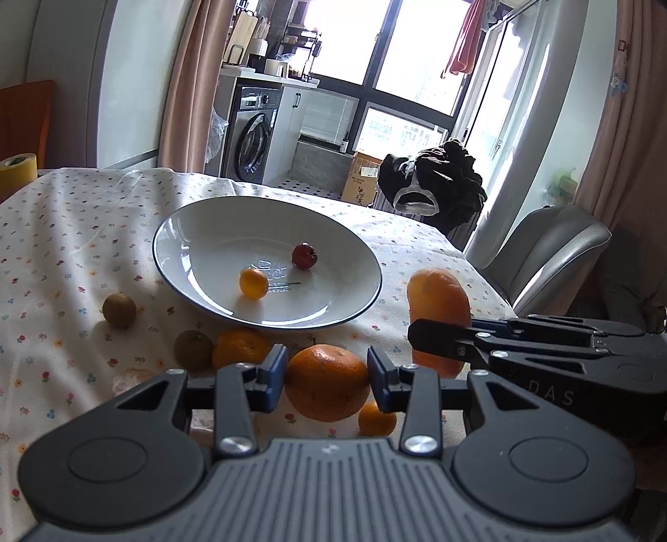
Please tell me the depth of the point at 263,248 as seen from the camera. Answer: 324 mm
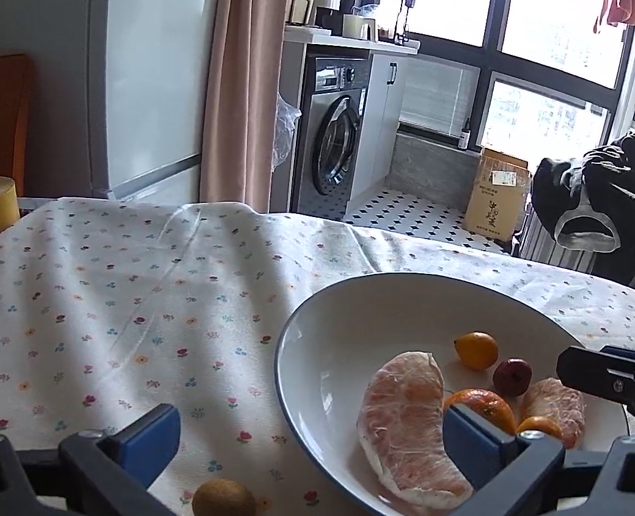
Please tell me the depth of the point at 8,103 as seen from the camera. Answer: 759 mm
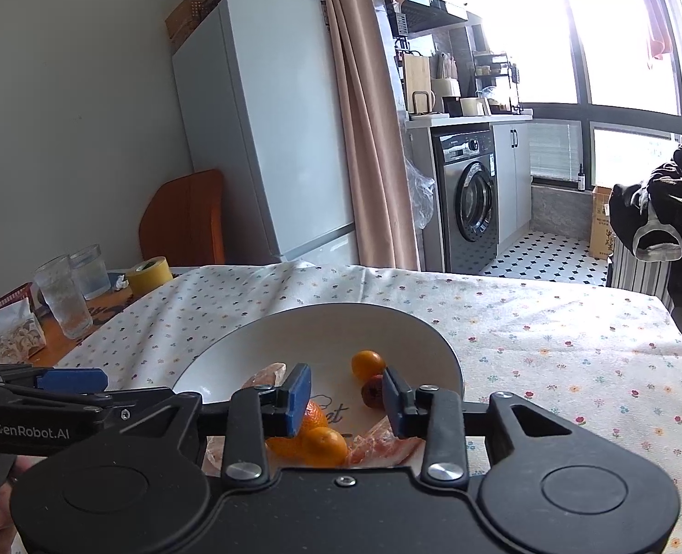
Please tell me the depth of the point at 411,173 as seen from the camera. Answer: 1355 mm
